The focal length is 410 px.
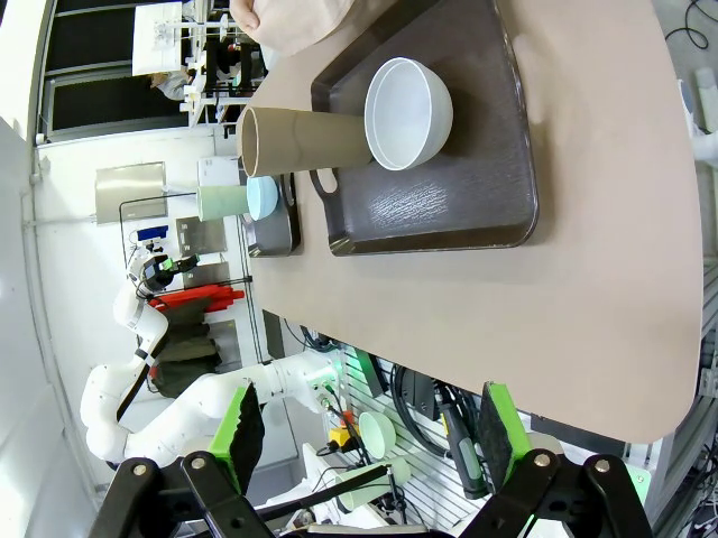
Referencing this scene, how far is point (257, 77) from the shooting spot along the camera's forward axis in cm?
295.3

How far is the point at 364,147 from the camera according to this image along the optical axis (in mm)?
508

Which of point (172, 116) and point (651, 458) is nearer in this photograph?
point (651, 458)

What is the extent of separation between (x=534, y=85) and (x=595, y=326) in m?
0.21

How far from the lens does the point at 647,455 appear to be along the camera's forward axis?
364 millimetres

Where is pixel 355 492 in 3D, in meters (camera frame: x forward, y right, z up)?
(0.799, -0.013, -0.470)

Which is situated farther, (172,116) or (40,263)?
(172,116)

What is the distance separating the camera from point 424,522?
827 mm

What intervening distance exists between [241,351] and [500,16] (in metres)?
4.43

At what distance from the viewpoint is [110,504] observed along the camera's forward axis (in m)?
0.07

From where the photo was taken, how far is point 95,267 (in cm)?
341.9

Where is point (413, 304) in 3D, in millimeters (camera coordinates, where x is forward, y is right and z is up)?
(509, 66, -36)

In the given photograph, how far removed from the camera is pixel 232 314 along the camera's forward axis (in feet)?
14.09

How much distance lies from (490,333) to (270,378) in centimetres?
76.8

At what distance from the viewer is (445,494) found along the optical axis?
743mm

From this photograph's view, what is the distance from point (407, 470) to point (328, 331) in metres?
0.39

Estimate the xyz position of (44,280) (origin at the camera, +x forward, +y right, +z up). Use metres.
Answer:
(3.135, -3.090, -0.051)

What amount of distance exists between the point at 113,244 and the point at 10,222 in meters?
1.14

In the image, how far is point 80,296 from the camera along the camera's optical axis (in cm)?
333.5

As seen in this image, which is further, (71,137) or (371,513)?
(71,137)

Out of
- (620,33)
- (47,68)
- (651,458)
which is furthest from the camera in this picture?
(47,68)

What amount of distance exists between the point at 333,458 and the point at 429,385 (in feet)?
2.00

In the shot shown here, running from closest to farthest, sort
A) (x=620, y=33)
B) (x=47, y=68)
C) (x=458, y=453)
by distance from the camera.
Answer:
(x=620, y=33)
(x=458, y=453)
(x=47, y=68)
